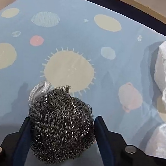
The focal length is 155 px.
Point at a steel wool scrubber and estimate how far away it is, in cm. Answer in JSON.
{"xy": [61, 130], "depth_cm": 10.0}
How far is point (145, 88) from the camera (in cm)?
18.7
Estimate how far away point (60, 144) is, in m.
0.099
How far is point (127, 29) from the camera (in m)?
0.259
